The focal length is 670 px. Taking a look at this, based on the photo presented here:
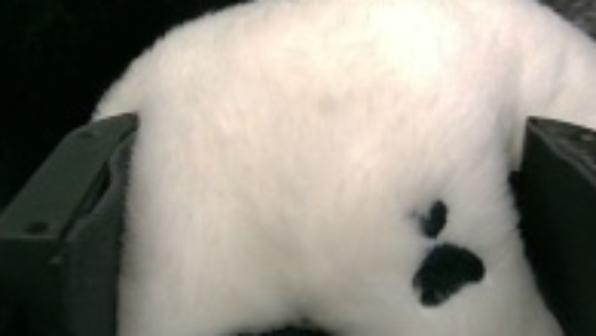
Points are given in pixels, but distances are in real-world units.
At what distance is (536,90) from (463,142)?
24mm

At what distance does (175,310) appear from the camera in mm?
92

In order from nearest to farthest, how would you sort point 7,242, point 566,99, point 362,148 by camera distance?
point 7,242, point 362,148, point 566,99

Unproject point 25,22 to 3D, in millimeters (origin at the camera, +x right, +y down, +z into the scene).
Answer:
(-50, -27, 118)

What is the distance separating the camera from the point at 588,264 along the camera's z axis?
3.29 inches

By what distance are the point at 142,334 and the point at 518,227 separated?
5.5cm

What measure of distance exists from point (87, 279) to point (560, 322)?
63 mm

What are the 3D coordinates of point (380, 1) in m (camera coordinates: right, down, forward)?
(0.012, -0.025, 0.098)

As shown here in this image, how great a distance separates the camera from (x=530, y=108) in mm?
107

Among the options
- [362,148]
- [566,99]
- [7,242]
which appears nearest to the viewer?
[7,242]

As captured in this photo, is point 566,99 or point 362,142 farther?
point 566,99

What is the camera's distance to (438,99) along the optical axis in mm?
93

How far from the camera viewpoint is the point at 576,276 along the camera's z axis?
87mm

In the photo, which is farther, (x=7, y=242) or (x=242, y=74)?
(x=242, y=74)

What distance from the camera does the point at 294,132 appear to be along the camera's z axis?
9.2 centimetres

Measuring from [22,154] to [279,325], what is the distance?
0.236 feet

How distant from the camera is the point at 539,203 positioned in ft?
0.308

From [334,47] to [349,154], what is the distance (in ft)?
0.053

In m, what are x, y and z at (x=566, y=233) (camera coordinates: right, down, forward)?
(0.035, 0.008, 0.088)

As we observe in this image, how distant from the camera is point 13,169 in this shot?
0.136 m

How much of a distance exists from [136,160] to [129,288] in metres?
0.018

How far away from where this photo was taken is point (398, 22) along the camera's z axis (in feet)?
0.316

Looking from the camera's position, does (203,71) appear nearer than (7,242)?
No
